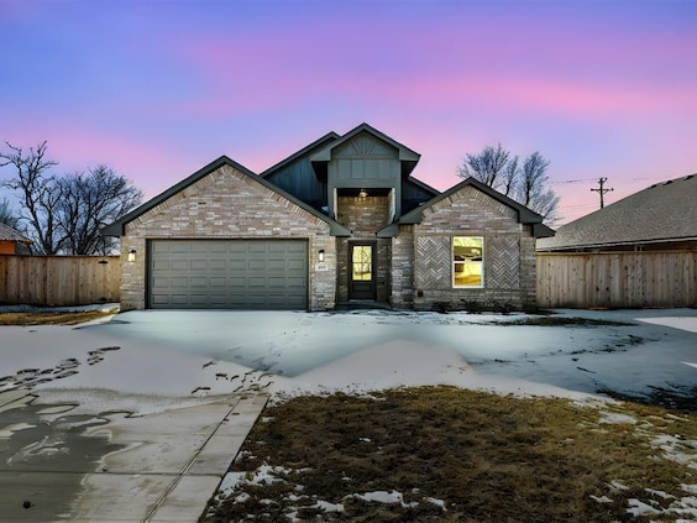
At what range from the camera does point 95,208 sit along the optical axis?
111ft

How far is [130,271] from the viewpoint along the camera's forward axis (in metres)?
13.2

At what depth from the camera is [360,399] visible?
15.9 ft

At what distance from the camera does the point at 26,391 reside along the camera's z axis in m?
4.90

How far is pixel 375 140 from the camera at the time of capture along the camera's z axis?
1493cm

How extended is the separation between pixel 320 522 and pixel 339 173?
1348 cm

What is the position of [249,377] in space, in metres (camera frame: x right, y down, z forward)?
(-1.52, 1.76, 5.74)

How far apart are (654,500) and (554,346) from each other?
5535 millimetres

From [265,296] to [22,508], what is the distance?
36.1ft

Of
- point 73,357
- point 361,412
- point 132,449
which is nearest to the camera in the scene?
point 132,449

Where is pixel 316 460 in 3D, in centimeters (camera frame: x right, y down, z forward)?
(-27, 169, 324)

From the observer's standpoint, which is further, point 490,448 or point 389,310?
point 389,310

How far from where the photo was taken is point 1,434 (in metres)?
3.61

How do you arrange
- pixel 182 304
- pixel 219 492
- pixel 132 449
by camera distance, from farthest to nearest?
pixel 182 304 → pixel 132 449 → pixel 219 492

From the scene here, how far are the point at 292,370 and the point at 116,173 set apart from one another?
121 feet

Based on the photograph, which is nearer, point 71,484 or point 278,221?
point 71,484

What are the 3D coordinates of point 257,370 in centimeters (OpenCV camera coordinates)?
(-148, 176, 614)

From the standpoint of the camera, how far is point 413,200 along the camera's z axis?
17.1m

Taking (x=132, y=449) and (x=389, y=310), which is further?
(x=389, y=310)

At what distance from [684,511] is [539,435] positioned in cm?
120

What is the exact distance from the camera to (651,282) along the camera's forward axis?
48.7 ft

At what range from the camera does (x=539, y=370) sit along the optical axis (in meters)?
6.27

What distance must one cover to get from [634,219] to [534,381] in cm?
1801
